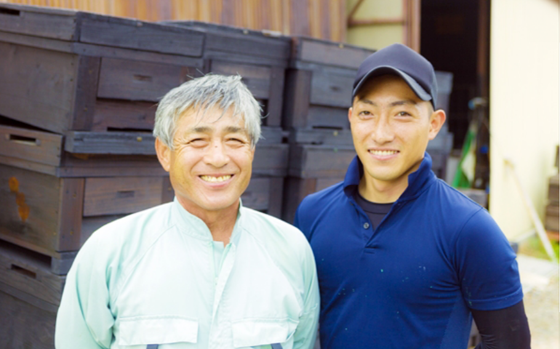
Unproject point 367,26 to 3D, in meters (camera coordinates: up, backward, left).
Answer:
(2.01, -7.43, -1.19)

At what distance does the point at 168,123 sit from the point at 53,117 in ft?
4.53

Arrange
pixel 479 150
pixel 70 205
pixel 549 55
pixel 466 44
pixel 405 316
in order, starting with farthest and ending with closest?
1. pixel 466 44
2. pixel 549 55
3. pixel 479 150
4. pixel 70 205
5. pixel 405 316

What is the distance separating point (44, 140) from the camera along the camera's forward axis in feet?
9.71

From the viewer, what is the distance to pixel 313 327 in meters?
2.10

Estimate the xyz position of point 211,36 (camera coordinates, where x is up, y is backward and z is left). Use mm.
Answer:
(879, -3494, 438)

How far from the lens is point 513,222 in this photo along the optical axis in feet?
28.4

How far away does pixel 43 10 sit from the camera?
296cm

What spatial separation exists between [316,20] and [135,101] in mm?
3798

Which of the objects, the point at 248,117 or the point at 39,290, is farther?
the point at 39,290

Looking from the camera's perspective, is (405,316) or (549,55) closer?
(405,316)

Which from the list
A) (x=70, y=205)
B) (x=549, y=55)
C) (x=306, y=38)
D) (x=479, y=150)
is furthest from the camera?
(x=549, y=55)

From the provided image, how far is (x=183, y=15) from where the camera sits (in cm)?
502

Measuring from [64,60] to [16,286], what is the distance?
4.29 ft

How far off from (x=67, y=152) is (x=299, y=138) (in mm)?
1654

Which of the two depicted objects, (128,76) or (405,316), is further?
(128,76)

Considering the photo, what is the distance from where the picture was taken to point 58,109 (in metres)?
2.97

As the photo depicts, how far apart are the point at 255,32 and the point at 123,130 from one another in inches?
46.0

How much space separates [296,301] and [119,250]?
65cm

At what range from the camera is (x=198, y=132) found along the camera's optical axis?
1.85 m

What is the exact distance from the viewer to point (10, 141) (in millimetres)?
3137

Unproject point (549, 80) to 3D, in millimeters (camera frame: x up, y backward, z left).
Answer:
(1726, -10109, -4979)

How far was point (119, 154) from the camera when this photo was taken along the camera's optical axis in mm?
3078
